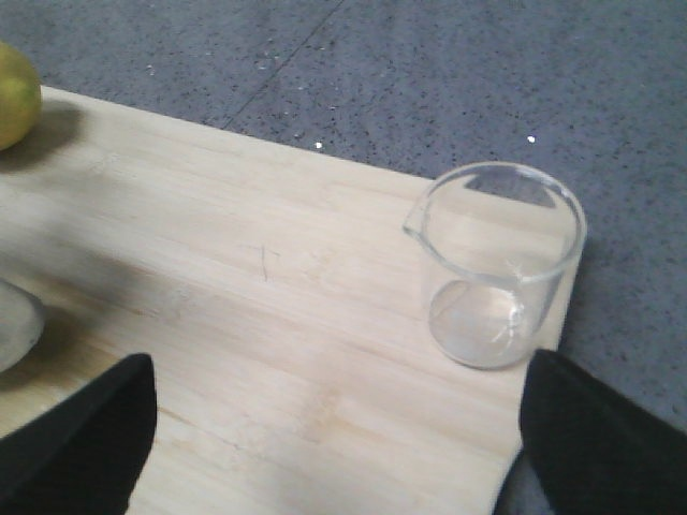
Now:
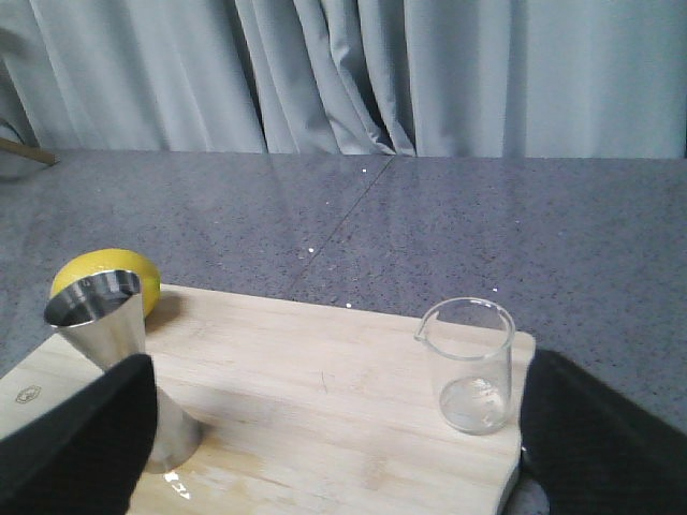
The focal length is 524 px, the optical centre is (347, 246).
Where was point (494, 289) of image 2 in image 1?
[530, 137]
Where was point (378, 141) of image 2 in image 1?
out of view
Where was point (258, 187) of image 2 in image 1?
out of view
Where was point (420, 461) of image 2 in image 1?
[389, 406]
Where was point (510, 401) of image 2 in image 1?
[539, 325]
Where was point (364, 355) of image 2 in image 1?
[328, 226]
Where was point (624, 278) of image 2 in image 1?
out of view
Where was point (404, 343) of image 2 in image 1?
[388, 213]
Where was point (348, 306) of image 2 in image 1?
[317, 146]
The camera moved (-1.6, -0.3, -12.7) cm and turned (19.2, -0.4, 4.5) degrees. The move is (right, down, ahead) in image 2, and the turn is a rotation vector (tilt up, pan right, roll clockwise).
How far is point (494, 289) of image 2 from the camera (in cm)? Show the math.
In image 1: (530, 137)
Lens distortion: small
Corrected for the turn = (530, 137) rotated by (-19.2, 0.4, -4.5) degrees = (529, 300)
Shift in x = 529 - 494 = 35 px
Pixels from centre = 529 - 347 = 182 px
Depth = (focal length · move right - pixels from centre · move ahead) / shift = (524 · (-1.6) - 182 · (-12.7)) / 35 = (-838.4 - (-2311.4)) / 35 = 1473 / 35 = 42.1 cm
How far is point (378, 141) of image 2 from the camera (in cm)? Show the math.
In image 1: out of view, so can't triangulate
Estimated depth ≈ 68.2 cm
